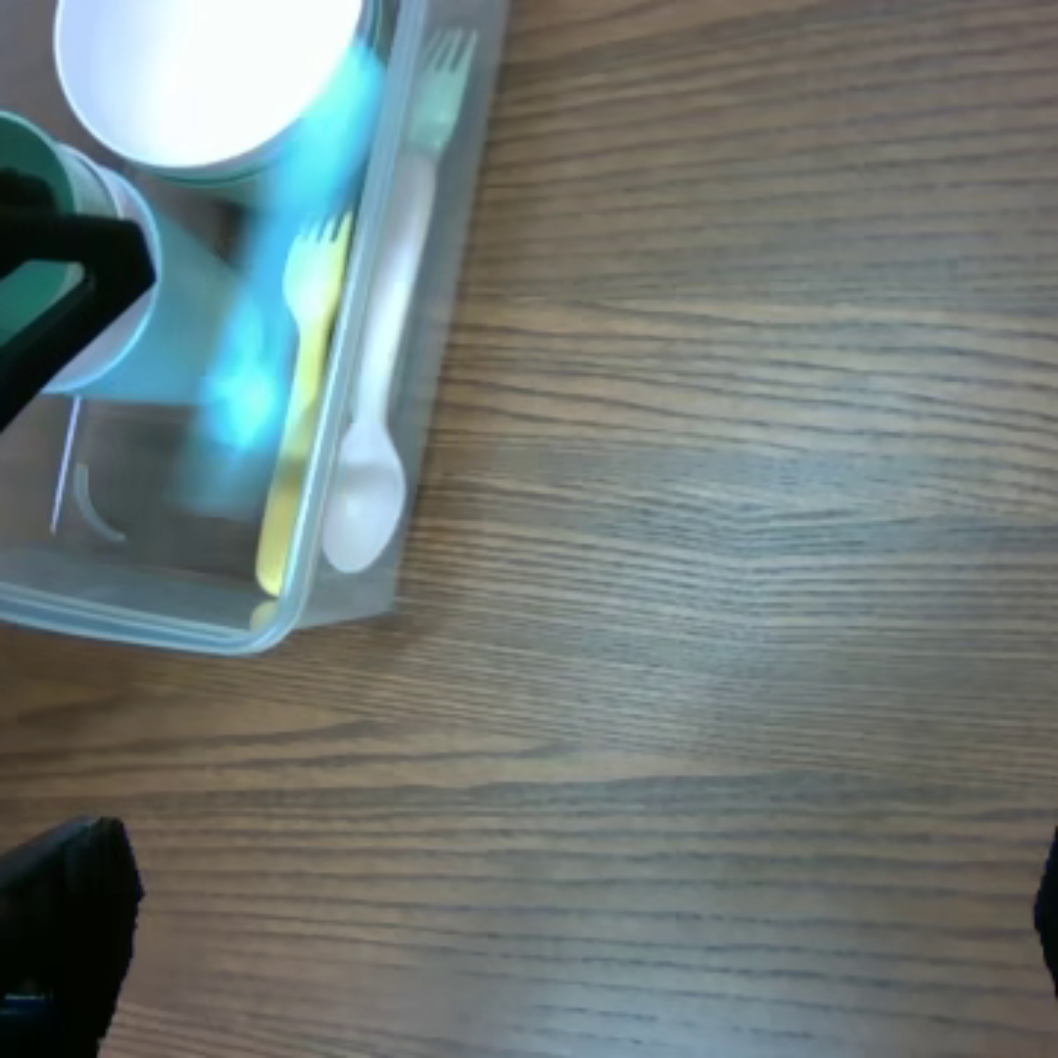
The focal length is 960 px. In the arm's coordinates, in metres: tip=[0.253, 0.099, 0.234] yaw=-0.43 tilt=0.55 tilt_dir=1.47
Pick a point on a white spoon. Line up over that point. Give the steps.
White spoon: at (368, 471)
Spot straight below the gripper: (714, 688)
Error right in the picture ≈ -0.101 m
Error up in the picture ≈ 0.068 m
Picture right, in the arm's axes = (cos(yaw), sin(yaw)) = (cos(-0.43), sin(-0.43)) = (0.909, -0.417)
Picture up, in the arm's axes = (-sin(yaw), cos(yaw)) = (0.417, 0.909)
Move = error right × picture right + error up × picture up = -0.101 × (0.909, -0.417) + 0.068 × (0.417, 0.909) = (-0.063, 0.104) m
New position = tip + move = (0.253, 0.099) + (-0.063, 0.104) = (0.190, 0.203) m
Distance to move = √((-0.063)² + 0.104²) = 0.122 m
Already lined up (within 0.02 m)? 0.122 ≥ 0.02, so no
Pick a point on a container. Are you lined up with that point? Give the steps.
Container: at (69, 545)
Spot straight below the gripper: (714, 688)
Error right in the picture ≈ -0.267 m
Error up in the picture ≈ 0.051 m
Picture right, in the arm's axes = (cos(yaw), sin(yaw)) = (cos(-0.43), sin(-0.43)) = (0.909, -0.417)
Picture up, in the arm's axes = (-sin(yaw), cos(yaw)) = (0.417, 0.909)
Move = error right × picture right + error up × picture up = -0.267 × (0.909, -0.417) + 0.051 × (0.417, 0.909) = (-0.221, 0.158) m
New position = tip + move = (0.253, 0.099) + (-0.221, 0.158) = (0.032, 0.257) m
Distance to move = √((-0.221)² + 0.158²) = 0.272 m
Lined up (within 0.02 m)? 0.272 ≥ 0.02, so no
